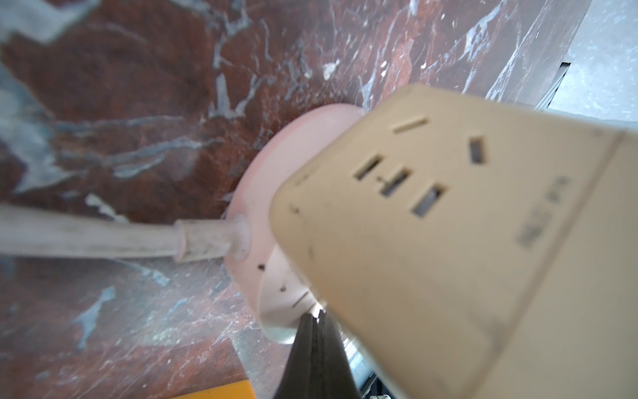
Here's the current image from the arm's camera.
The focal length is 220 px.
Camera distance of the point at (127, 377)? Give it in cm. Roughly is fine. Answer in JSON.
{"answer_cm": 9}
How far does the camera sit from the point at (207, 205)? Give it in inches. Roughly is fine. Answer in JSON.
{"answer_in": 3}
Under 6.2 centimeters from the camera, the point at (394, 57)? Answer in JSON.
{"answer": false}
